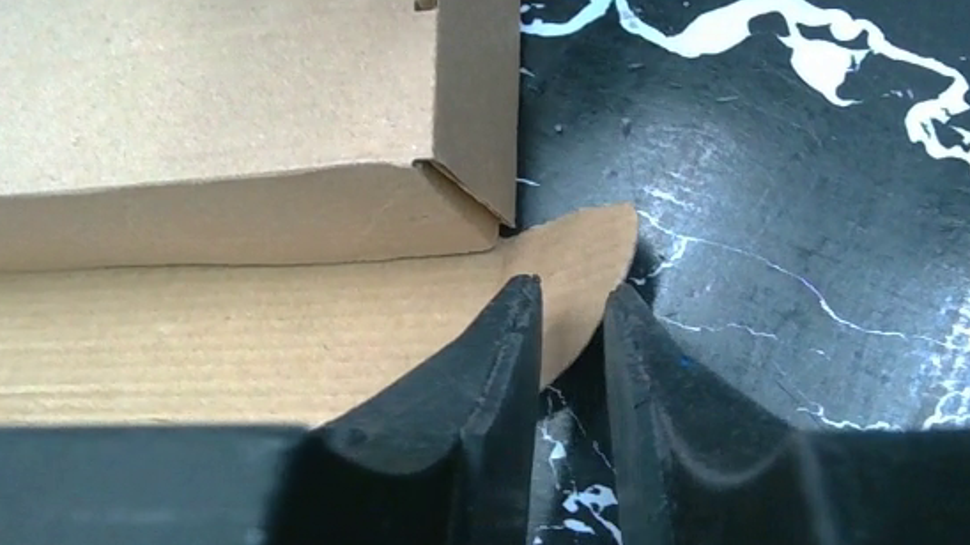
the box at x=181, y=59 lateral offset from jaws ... Left by 0.08 m.
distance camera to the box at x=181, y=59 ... 0.15 m.
